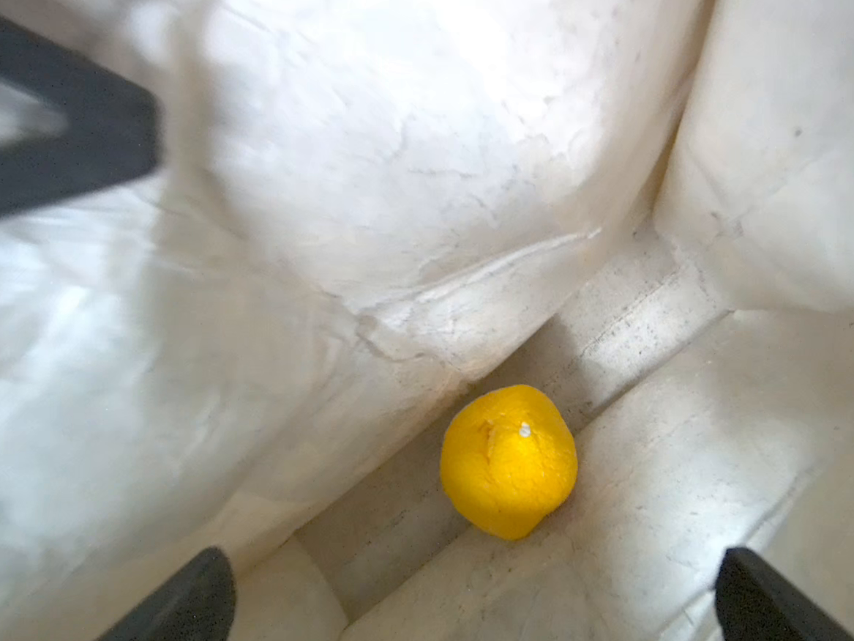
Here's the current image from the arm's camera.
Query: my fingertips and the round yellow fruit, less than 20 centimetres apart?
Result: Yes.
